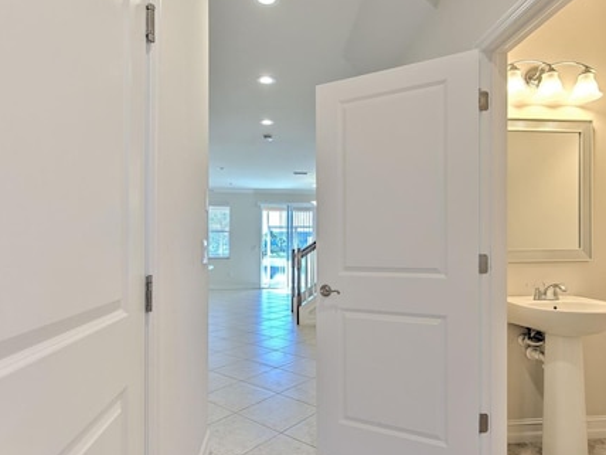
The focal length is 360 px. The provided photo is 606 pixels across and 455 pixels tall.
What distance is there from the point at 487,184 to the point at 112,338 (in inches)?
61.4

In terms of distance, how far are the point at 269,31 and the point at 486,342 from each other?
7.80 ft

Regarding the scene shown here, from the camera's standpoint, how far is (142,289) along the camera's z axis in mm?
1028

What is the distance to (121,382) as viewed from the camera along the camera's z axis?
34.1 inches

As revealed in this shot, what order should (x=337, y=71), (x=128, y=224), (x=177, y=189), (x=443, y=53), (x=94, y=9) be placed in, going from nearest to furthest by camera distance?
(x=94, y=9)
(x=128, y=224)
(x=177, y=189)
(x=443, y=53)
(x=337, y=71)

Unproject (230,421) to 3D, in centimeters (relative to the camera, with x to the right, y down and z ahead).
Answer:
(-49, 131, 236)

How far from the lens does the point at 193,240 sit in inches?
65.1

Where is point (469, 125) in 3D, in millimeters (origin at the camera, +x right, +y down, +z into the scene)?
(746, -450, 1658)

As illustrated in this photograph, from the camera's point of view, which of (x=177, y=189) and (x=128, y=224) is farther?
(x=177, y=189)

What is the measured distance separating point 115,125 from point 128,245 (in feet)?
0.95

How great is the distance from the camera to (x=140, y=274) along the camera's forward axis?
1.02 metres

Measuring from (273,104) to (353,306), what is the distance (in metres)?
2.74

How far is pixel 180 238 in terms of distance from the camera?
140 centimetres

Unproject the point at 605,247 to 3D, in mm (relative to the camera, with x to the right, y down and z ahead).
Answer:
(1862, 130, 2219)

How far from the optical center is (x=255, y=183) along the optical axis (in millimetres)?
9168

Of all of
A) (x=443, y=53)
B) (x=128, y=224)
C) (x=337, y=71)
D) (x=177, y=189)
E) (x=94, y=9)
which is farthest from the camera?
(x=337, y=71)

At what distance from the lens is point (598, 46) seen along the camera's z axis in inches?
90.4

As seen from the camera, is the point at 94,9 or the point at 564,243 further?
the point at 564,243

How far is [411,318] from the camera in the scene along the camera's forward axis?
1.74m

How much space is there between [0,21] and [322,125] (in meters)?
1.63

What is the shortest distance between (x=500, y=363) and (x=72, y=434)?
5.44ft

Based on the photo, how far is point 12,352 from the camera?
1.66 feet

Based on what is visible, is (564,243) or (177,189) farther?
(564,243)
